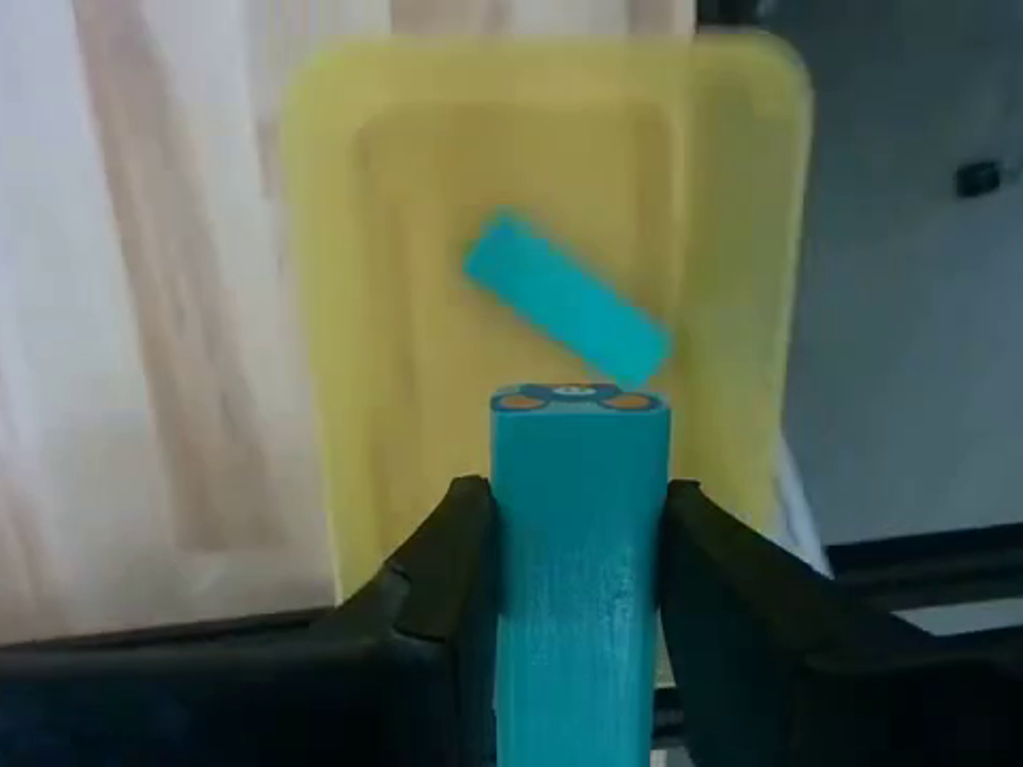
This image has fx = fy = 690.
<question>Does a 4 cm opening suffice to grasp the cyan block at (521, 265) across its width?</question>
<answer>yes</answer>
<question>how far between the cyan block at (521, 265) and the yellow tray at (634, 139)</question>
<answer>5.9 cm</answer>
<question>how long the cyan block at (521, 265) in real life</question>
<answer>7.7 cm</answer>
